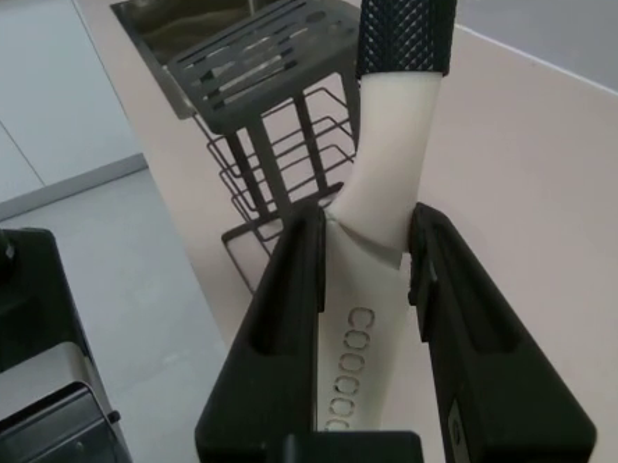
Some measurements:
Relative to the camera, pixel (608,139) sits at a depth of 42.5 cm.
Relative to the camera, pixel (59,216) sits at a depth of 168.6 cm.
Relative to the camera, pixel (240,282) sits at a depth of 40.3 cm.
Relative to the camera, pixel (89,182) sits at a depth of 166.6 cm.
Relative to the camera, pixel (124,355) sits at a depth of 123.2 cm.
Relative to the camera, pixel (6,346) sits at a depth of 43.1 cm.
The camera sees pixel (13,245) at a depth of 51.4 cm.
